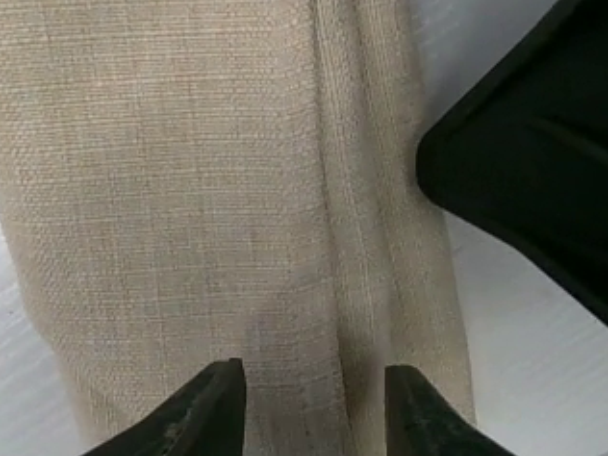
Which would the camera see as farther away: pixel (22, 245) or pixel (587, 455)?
pixel (587, 455)
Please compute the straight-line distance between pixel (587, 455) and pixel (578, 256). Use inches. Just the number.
4.0
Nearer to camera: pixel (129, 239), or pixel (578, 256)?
pixel (578, 256)
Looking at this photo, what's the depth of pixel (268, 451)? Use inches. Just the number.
7.0
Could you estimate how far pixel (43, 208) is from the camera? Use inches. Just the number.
6.5
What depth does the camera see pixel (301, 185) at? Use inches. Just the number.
6.3
